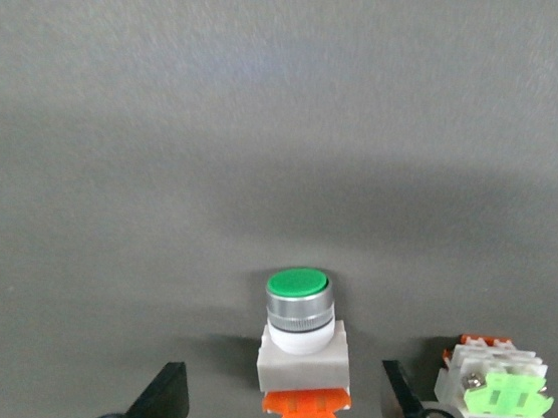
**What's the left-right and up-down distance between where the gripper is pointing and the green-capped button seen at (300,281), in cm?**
right 0.7 / up 4.8

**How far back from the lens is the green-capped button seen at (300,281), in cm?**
15.6

